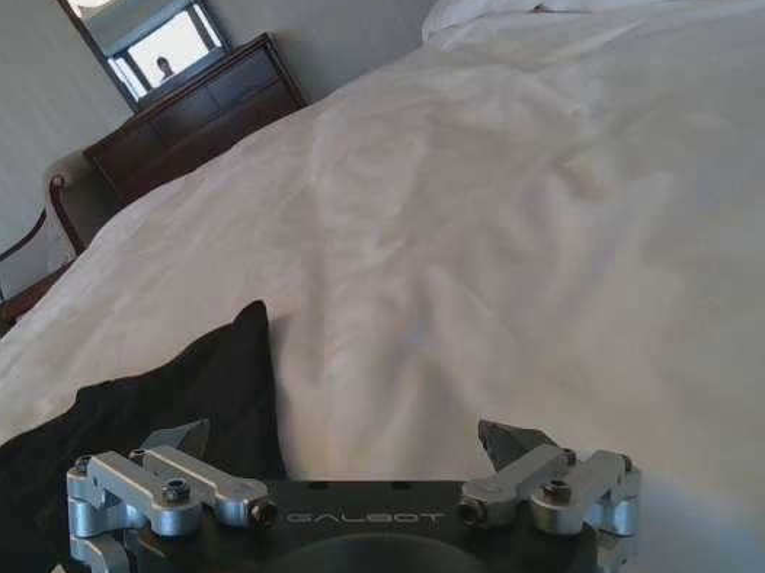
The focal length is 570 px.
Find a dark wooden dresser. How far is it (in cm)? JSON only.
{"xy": [245, 92], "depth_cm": 292.9}
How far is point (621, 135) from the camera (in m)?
0.335
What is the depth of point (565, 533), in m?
0.113
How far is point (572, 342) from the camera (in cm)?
23.7
